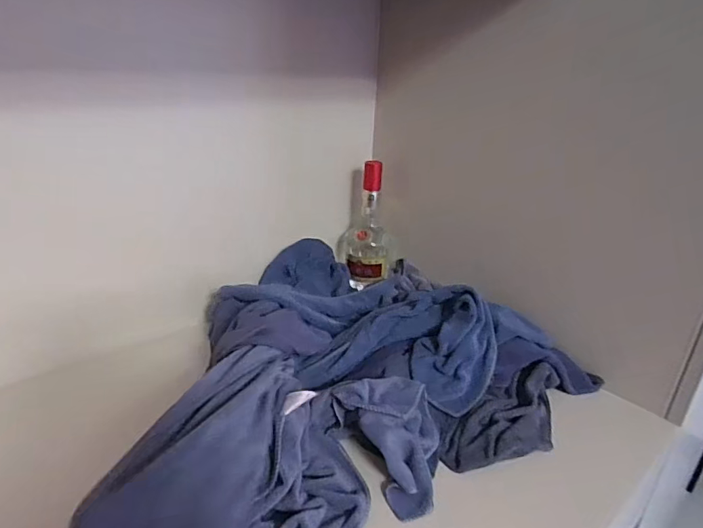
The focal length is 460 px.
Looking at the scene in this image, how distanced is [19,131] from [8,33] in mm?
137

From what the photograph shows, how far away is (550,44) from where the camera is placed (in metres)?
0.727

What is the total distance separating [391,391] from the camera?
1.796 ft

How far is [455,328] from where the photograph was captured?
0.612 metres

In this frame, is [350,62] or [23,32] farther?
[350,62]

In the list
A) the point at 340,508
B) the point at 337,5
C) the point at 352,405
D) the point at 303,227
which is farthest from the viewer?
the point at 303,227

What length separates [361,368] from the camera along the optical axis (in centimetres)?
62.5

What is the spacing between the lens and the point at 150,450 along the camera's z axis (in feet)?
1.107

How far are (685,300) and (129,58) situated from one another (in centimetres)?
89.3

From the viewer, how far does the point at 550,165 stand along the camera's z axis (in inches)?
30.78

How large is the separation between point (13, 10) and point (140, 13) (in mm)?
173

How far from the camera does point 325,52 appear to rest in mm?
822

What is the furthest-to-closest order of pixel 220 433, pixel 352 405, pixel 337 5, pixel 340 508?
pixel 337 5 → pixel 352 405 → pixel 340 508 → pixel 220 433

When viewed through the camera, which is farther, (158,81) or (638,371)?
(158,81)

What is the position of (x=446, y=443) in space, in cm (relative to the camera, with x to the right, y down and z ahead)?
(10.9, 20.8, 53.9)

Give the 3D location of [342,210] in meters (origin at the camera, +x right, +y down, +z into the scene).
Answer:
(-0.020, -0.104, 0.907)

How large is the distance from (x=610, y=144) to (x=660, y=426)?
388 mm

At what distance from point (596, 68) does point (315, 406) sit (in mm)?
612

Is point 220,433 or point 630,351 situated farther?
point 630,351

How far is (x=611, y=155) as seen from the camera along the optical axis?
67.7cm

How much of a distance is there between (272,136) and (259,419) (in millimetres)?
586

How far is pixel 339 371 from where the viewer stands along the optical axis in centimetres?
62.1

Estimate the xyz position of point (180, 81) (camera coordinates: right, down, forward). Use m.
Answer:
(-0.301, -0.321, 0.806)
